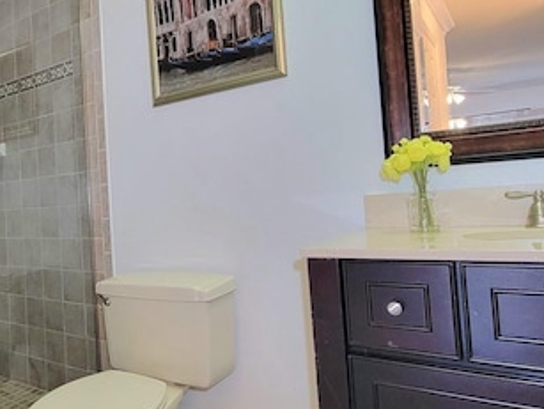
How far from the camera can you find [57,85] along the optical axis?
2015 mm

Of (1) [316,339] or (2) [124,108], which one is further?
(2) [124,108]

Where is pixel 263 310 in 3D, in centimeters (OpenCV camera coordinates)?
(-5, 36, 163)

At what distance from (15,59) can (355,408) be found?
216cm

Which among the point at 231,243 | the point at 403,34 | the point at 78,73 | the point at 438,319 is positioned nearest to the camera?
the point at 438,319

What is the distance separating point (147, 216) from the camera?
1.84m

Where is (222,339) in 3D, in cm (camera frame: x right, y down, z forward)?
(-18, 45, 159)

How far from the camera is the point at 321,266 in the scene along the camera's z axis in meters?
1.02

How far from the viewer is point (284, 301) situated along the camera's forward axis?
1601mm

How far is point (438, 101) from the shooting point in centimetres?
140

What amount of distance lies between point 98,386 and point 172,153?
0.88m

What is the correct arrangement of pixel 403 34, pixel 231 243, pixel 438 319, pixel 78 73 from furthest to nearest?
pixel 78 73 > pixel 231 243 > pixel 403 34 > pixel 438 319

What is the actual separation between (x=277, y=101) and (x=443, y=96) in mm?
480

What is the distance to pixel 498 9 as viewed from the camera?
1.36m

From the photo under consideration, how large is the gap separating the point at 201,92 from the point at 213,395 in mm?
1125

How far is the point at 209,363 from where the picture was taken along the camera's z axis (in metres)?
1.52

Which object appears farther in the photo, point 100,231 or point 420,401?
point 100,231

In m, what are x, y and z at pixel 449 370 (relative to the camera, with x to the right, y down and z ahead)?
(0.30, 0.30, 0.95)

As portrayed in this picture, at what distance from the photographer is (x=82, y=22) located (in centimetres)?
194

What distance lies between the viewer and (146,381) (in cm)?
146

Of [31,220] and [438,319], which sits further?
[31,220]

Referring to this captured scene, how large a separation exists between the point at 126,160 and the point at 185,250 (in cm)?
47

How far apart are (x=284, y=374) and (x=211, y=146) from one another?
0.83 metres
